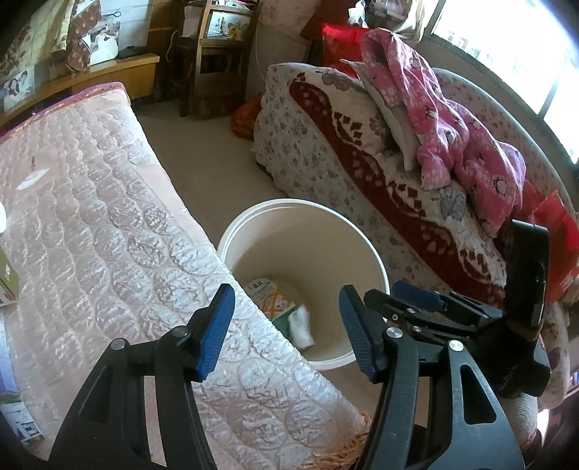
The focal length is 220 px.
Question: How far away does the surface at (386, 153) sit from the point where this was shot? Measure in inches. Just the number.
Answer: 23.2

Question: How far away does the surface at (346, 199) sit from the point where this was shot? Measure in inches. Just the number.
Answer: 27.8

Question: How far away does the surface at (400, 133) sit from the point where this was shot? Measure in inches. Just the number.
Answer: 21.6

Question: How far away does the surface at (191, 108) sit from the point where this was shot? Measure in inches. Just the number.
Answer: 48.0

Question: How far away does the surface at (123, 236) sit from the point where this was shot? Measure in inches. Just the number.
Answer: 7.0

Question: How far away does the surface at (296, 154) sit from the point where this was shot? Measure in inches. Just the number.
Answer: 32.0

